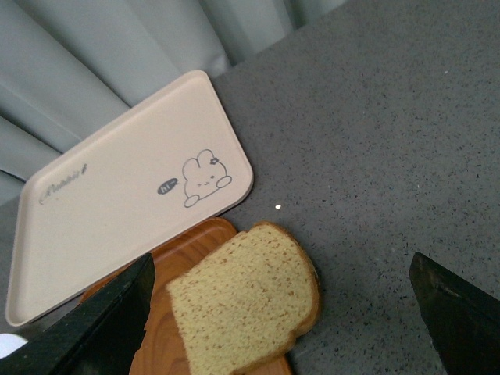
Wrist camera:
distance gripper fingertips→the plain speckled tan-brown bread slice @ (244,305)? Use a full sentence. The straight-line distance between the gripper tips and the plain speckled tan-brown bread slice @ (244,305) is 7.2 inches.
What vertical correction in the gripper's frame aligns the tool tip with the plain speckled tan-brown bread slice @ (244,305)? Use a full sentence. The up/down offset of the plain speckled tan-brown bread slice @ (244,305) from the tool axis, in the gripper's own frame, is 5.8 inches down.
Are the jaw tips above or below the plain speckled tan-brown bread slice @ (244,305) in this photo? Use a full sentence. The jaw tips appear above the plain speckled tan-brown bread slice @ (244,305) in the photo.
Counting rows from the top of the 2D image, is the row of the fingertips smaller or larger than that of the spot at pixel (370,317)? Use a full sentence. The row number is smaller for the fingertips.
